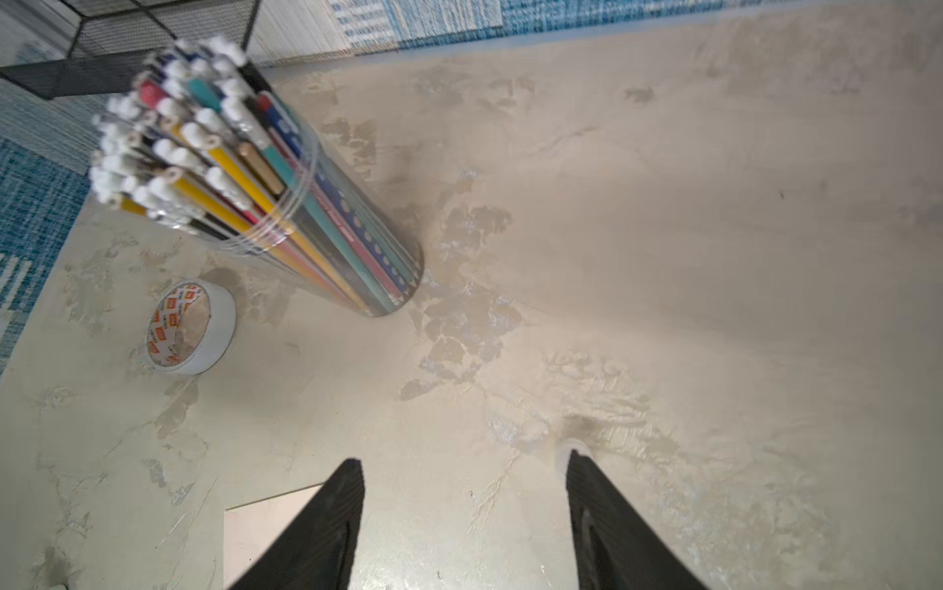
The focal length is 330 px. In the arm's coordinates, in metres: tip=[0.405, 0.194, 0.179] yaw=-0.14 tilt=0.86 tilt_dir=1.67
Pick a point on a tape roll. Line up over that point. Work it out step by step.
Tape roll: at (192, 327)
Going straight down, the gripper lands at: (523, 445)
Gap right in the image ~ -0.347 m
Gap up in the image ~ 0.109 m
Image right, in the arm's axes = (cos(yaw), sin(yaw)) = (cos(-0.14), sin(-0.14)) = (0.990, -0.140)
Image up, in the arm's axes = (-sin(yaw), cos(yaw)) = (0.140, 0.990)
Move = gap right * image right + gap up * image up = -0.347 * (0.990, -0.140) + 0.109 * (0.140, 0.990) = (-0.328, 0.156) m
New position = tip + move = (0.405, 0.194) + (-0.328, 0.156) = (0.077, 0.350) m
Distance to move = sqrt((-0.328)**2 + 0.156**2) = 0.363 m
Lined up to begin with (within 0.02 m)? 0.363 >= 0.02, so no
